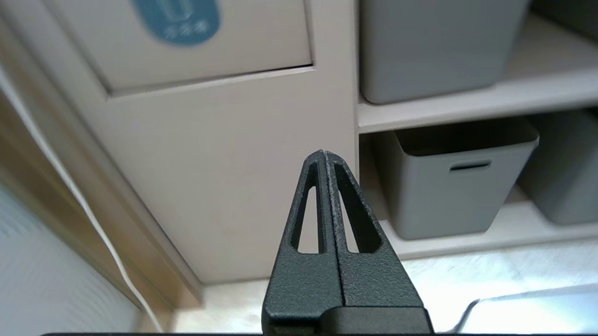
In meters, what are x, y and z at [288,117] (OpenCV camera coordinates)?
(-0.017, -0.077, 0.480)

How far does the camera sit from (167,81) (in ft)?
1.462

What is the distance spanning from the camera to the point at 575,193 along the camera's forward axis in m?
0.688

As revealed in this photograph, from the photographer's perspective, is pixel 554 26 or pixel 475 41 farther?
pixel 554 26

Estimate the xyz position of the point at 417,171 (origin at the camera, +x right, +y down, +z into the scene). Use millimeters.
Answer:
(235, 6, 623)

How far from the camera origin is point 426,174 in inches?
24.85

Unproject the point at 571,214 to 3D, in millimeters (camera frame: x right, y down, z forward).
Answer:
(640, 110, 732)

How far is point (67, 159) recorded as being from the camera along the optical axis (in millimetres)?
461

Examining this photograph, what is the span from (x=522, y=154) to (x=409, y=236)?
311 millimetres

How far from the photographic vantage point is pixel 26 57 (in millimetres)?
388

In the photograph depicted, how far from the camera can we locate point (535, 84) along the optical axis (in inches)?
21.16

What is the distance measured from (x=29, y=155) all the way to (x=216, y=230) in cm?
33.3

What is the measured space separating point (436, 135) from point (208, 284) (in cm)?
74.0

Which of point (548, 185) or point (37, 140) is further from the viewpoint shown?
point (548, 185)

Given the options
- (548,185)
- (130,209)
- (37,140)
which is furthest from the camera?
(548,185)

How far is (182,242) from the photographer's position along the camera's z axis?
0.672 meters

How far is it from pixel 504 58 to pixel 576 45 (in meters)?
0.239

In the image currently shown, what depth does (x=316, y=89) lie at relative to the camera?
1.478 feet

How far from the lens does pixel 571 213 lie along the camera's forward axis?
2.392 ft

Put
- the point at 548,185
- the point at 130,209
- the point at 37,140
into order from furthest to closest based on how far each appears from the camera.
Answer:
the point at 548,185 > the point at 130,209 > the point at 37,140

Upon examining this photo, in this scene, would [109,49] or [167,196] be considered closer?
[109,49]

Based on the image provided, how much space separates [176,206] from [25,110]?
0.280 m

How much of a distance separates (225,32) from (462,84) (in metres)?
0.393
